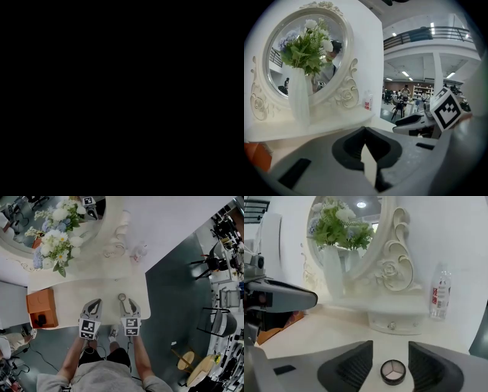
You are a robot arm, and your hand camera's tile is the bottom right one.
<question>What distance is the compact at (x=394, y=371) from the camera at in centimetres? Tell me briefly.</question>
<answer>13.8cm or so.</answer>
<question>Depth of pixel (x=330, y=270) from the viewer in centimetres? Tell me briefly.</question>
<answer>Maybe 35.7cm.</answer>
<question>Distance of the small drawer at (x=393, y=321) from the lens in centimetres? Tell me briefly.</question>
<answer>24.7cm.</answer>
